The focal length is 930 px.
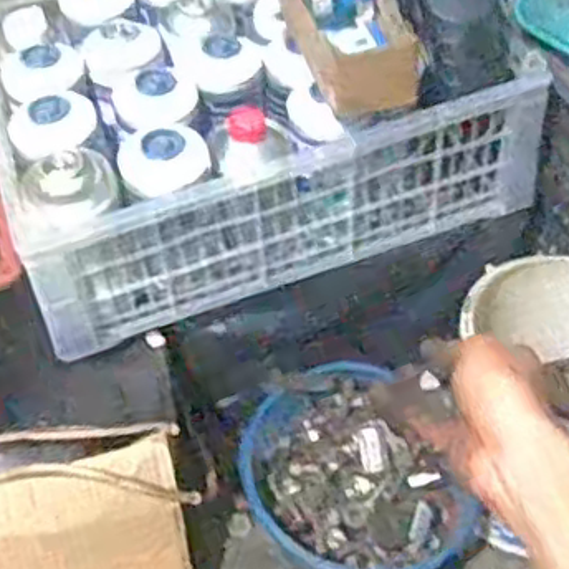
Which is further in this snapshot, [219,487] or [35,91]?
[219,487]

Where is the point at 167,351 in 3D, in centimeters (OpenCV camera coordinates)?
(-9.7, 5.5, 79.5)

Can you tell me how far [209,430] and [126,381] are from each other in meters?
0.099

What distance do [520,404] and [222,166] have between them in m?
0.296

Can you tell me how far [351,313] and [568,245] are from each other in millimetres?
201

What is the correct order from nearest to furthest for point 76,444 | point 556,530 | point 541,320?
1. point 556,530
2. point 76,444
3. point 541,320

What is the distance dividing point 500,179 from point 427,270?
10.6cm

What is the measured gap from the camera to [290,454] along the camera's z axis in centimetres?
81.1

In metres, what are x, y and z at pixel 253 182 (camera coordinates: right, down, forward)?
(-0.022, -0.073, 0.669)

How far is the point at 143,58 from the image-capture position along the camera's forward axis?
73.8cm

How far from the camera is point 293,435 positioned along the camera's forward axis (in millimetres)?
831

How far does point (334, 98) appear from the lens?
66.7 centimetres

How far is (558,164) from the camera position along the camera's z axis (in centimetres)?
80.2

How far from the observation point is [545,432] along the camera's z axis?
0.486 meters

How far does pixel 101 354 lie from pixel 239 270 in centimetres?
12.4

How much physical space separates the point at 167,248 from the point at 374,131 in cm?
17.8

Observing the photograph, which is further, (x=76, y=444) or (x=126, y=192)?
(x=76, y=444)

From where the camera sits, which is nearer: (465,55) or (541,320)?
(465,55)

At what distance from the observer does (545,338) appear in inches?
36.01

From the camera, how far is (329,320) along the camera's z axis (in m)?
0.831

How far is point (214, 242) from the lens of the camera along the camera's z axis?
28.09 inches

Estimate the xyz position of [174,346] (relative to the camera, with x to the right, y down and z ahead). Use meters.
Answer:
(-0.093, 0.051, 0.803)

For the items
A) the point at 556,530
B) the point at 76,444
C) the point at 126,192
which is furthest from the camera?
the point at 76,444
